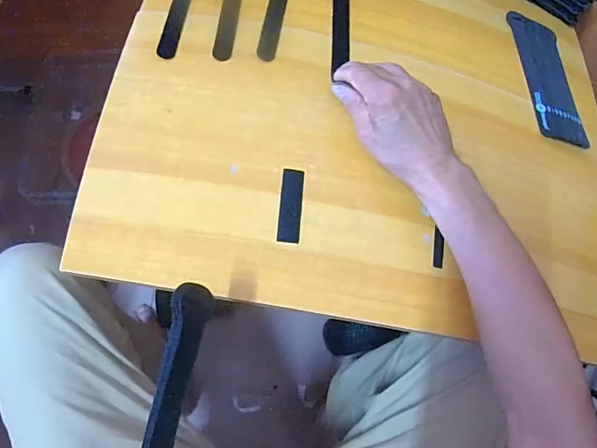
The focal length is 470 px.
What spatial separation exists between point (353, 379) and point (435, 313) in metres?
0.32

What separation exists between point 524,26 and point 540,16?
0.06 metres

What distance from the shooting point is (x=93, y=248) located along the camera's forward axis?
0.37 m

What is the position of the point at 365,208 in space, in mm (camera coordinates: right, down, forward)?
(63, -15, 432)

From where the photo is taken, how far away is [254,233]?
1.319 feet

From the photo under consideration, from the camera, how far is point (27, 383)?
0.35 m

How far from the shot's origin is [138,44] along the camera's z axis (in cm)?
44.4

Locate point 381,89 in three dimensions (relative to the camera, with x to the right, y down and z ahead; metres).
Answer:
(0.074, -0.118, 0.391)

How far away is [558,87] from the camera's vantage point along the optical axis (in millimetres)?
547

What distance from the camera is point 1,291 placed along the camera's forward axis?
37.3 cm

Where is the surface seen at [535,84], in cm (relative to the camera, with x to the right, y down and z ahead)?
(31.5, -19.5, 54.2)

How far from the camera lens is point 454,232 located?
15.06 inches

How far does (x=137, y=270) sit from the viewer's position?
370 mm

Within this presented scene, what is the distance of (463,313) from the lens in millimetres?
416
